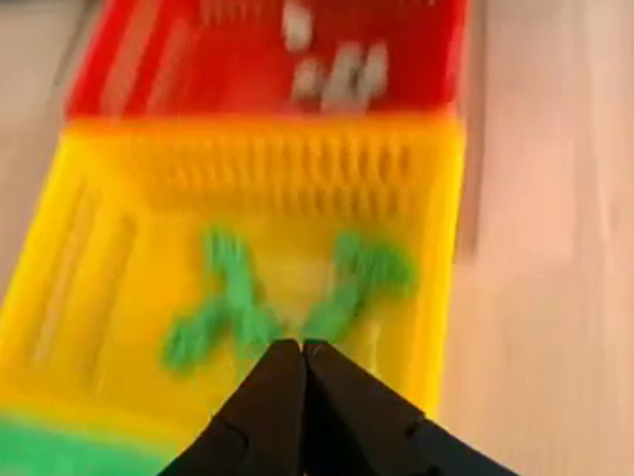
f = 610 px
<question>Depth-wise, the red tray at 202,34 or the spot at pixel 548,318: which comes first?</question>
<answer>The spot at pixel 548,318.</answer>
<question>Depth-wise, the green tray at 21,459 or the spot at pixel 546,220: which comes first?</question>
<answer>The green tray at 21,459.</answer>
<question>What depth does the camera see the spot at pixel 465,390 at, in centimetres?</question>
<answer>21.7 centimetres.</answer>
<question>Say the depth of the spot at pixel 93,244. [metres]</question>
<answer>0.243 metres.</answer>
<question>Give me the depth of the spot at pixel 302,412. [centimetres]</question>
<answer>7.8 centimetres.</answer>
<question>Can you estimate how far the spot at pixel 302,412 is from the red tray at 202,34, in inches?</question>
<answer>10.8 inches.</answer>
